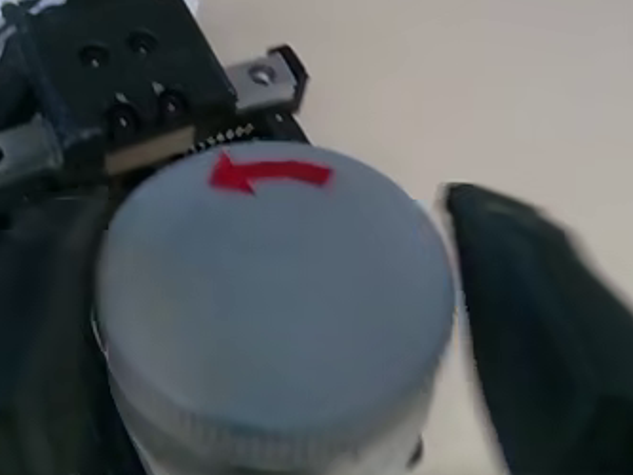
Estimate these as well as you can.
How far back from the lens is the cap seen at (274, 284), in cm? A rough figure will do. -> 11 cm
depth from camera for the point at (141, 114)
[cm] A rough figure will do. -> 15 cm
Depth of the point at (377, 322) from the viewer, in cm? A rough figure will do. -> 11 cm
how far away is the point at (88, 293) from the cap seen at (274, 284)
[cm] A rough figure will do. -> 3 cm
